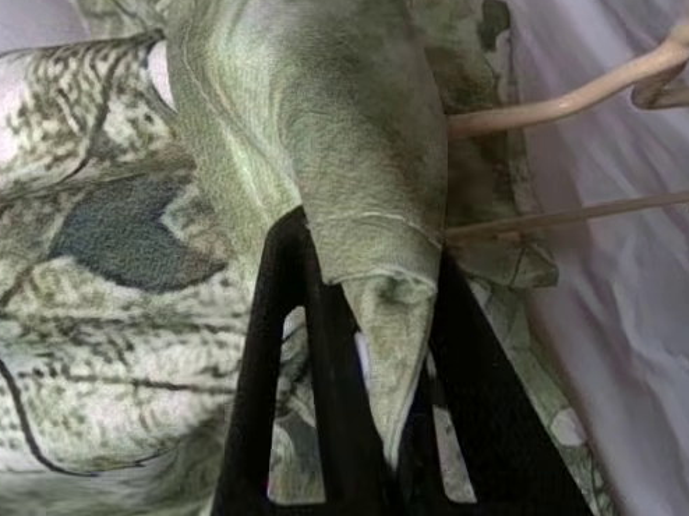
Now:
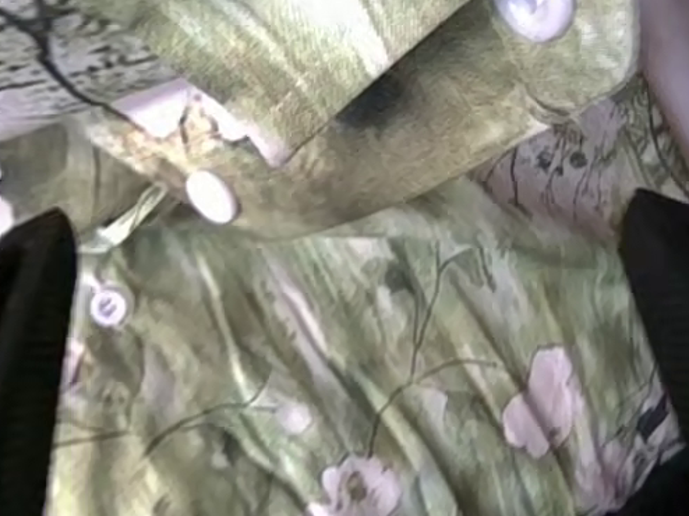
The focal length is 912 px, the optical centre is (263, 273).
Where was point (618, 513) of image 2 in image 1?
out of view
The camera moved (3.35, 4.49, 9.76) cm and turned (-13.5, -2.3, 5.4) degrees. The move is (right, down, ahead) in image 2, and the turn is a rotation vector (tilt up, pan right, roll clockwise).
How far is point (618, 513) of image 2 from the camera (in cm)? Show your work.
Match in image 1: out of view, so can't triangulate
Depth by eye ≈ 40.4 cm
